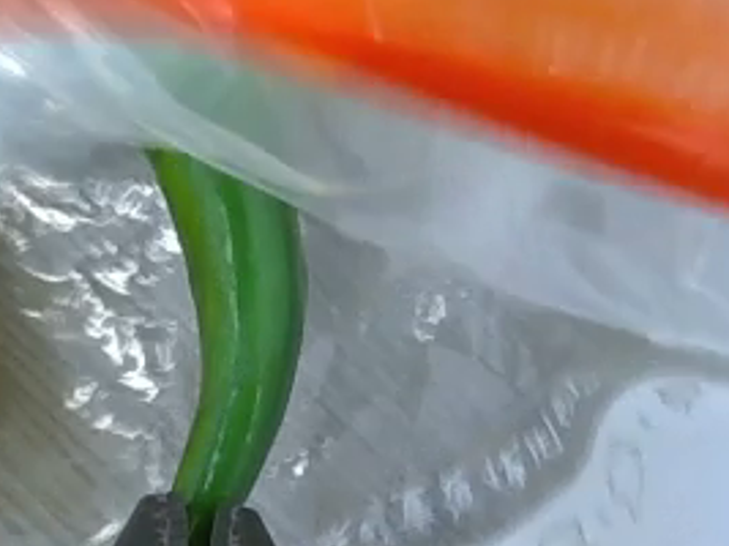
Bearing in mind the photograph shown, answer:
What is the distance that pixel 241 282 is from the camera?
16.3 cm

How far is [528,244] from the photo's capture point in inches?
8.73

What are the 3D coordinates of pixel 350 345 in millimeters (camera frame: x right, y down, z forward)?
(-3, 15, 220)

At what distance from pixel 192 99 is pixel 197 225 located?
0.056 metres

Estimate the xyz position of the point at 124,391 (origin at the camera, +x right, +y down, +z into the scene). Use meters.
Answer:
(-0.050, 0.025, 0.219)

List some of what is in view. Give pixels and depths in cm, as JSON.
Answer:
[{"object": "green long plastic vegetable", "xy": [236, 337], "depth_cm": 16.0}]

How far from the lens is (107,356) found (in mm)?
221

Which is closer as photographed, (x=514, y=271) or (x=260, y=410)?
(x=260, y=410)

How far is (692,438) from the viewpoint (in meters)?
0.214

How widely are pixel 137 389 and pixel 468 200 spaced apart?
0.078m

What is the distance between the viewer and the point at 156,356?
22.0cm

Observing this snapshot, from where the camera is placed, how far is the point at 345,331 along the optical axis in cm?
22.0

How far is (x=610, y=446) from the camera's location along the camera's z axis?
0.214 metres

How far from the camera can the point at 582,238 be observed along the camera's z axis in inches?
8.74

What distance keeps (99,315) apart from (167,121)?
0.043m

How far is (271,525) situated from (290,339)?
2.52 inches
